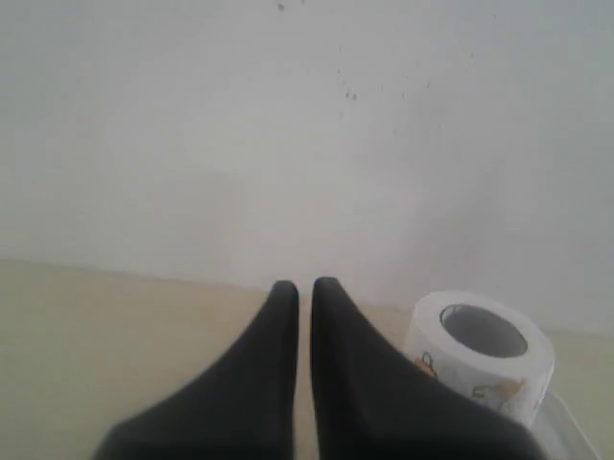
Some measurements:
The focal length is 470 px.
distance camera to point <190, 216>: 25.8 inches.
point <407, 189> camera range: 25.3 inches.
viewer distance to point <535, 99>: 23.4 inches.
